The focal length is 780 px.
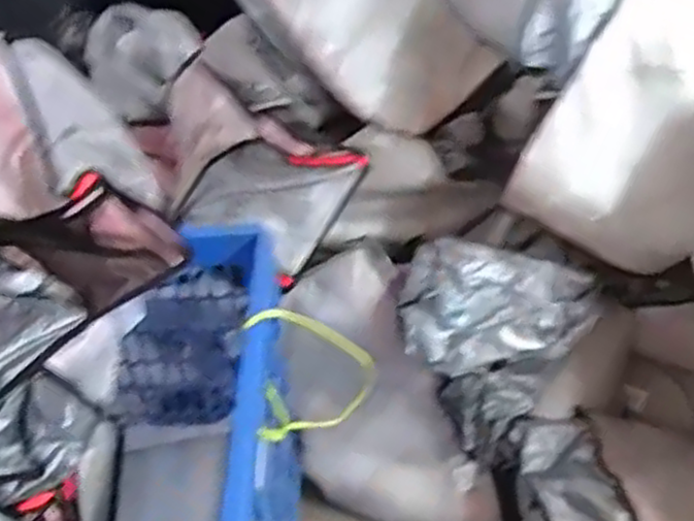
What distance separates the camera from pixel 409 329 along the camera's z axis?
125.0 centimetres

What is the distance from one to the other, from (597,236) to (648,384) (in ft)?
1.046

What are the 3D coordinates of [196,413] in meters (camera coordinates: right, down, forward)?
(-0.271, 0.277, 1.392)

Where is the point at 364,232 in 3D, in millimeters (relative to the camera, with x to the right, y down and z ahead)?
(33, -48, 1419)

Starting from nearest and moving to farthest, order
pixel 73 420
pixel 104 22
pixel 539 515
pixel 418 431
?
1. pixel 73 420
2. pixel 539 515
3. pixel 418 431
4. pixel 104 22

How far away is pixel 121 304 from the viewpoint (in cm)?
99.6

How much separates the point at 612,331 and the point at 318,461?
0.563 metres

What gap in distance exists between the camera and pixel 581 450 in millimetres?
1216

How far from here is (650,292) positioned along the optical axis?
129.8cm

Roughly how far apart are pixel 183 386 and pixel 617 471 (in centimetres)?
73.5

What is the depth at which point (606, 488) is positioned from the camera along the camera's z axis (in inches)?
45.73

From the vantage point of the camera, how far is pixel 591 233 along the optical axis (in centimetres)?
123.8

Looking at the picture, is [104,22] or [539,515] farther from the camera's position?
[104,22]

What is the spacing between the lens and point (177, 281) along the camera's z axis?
1.210 m

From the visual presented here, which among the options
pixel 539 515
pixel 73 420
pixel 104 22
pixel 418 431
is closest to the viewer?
pixel 73 420

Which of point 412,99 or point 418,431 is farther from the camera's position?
point 412,99

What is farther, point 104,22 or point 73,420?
point 104,22

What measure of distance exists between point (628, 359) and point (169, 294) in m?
0.796

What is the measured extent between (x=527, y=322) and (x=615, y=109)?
1.137 ft

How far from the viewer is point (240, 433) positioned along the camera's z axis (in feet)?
2.913

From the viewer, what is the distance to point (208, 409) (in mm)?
1384

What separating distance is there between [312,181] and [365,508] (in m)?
0.592

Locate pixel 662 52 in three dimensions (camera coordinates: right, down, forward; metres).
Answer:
(0.487, -0.318, 1.216)
